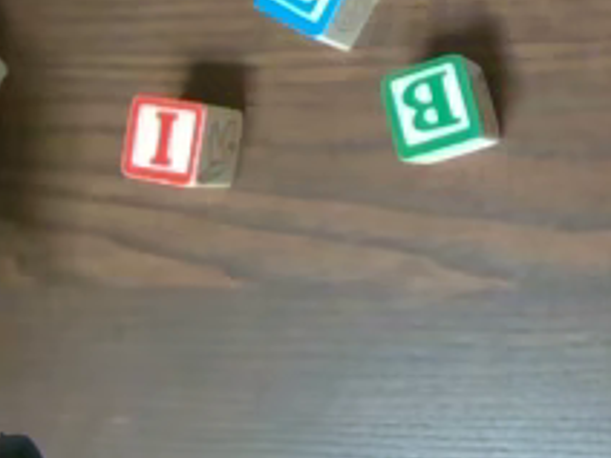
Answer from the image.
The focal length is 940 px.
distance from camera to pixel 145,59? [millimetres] about 389 millimetres
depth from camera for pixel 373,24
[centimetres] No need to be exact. about 35 centimetres
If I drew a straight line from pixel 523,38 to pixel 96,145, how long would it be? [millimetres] about 178 millimetres
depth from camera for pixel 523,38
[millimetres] about 327 millimetres
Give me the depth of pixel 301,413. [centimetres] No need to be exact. about 37 centimetres
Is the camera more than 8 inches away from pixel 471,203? yes
